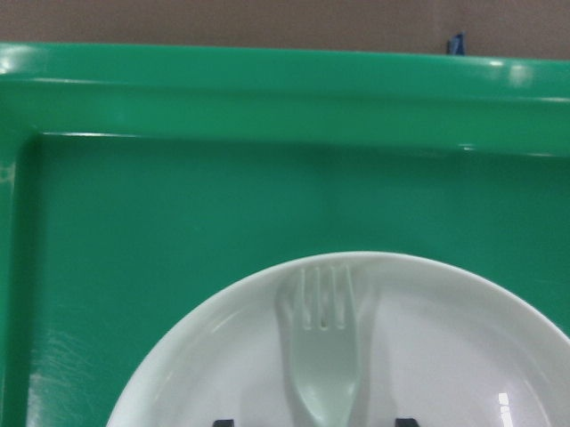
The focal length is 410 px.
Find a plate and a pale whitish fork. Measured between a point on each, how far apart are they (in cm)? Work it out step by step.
Plate: at (458, 353), depth: about 15.3 cm
Pale whitish fork: at (325, 360), depth: about 15.1 cm
Gap across the image: about 5.0 cm
Depth gap = 15.3 - 15.1 = 0.2 cm
Straight-line distance = sqrt(gap across the image^2 + depth gap^2) = sqrt(5.0^2 + 0.2^2) = 5.0 cm
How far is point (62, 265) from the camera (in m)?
0.17
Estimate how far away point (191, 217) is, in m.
0.16
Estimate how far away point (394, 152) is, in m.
0.16
